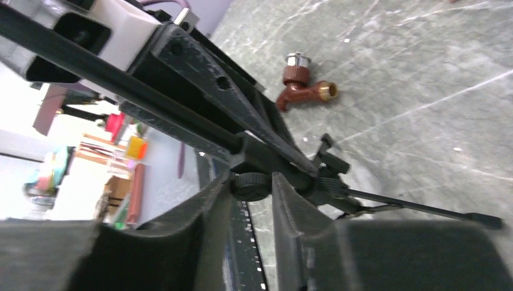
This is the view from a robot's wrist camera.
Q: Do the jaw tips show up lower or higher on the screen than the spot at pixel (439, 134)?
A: The jaw tips are lower in the picture.
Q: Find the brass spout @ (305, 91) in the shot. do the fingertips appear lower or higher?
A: The fingertips are lower in the shot.
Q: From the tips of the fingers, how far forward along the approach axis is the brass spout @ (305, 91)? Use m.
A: For the fingertips to be even with the brass spout @ (305, 91), the arm must advance 0.194 m.
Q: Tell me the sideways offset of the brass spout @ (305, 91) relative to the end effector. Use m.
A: The left-right offset of the brass spout @ (305, 91) with respect to the end effector is 0.063 m right.
